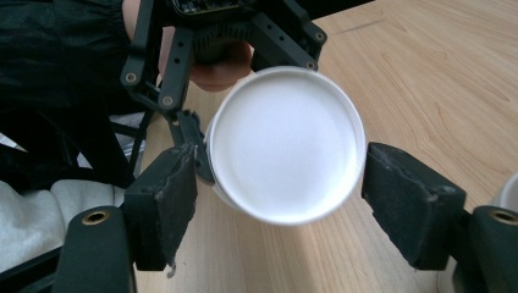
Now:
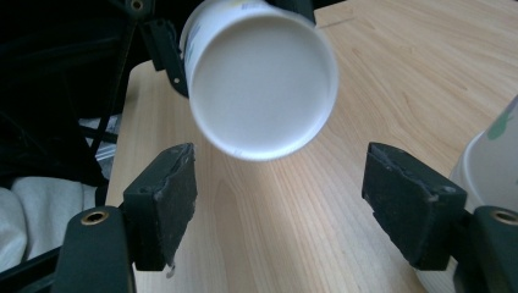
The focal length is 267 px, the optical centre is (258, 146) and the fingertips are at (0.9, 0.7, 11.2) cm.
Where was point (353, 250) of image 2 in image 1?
[376, 273]
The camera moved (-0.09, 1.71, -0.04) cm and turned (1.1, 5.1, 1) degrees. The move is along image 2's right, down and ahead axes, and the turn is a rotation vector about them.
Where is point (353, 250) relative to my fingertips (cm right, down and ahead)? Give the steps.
In image 1: (376, 273)
Lens distortion: small
Corrected for the turn = (376, 273) rotated by (-1.1, -5.1, -1) degrees = (352, 273)
Disparity in y = 273 − 250 = 23 px
Pixels from centre = 273 − 146 = 127 px
Depth = (focal length × move down − pixels from centre × move ahead) ÷ disparity = (267 × 1.71 − 127 × (-0.04)) ÷ 23 = (456.57 − (-5.08)) ÷ 23 = 461.65 ÷ 23 = 20.1 cm
Right of the camera ≈ 7.2 cm
Down from the camera ≈ 8.0 cm
Offset = (right, down, depth) − fingertips = (7.2, 8.0, 20.1) − (0.9, 0.7, 11.2) = (6.3, 7.3, 8.9) cm
Between the fingers? no
